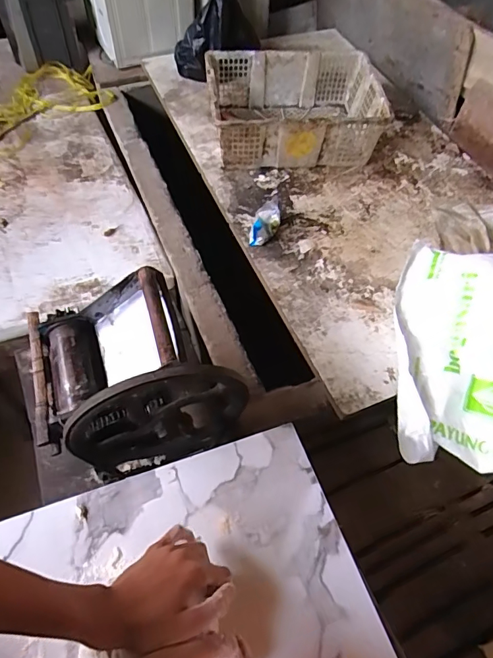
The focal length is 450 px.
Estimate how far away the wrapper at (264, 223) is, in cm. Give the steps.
Edges: (276, 194), (257, 246)
Actual size ≈ 13.8 cm
Size in the image = √((276 − 257)² + (246 − 194)²) = 55 px
Depth = focal length × actual size / size in the image = 450 × 13.8 / 55 = 112.9 cm
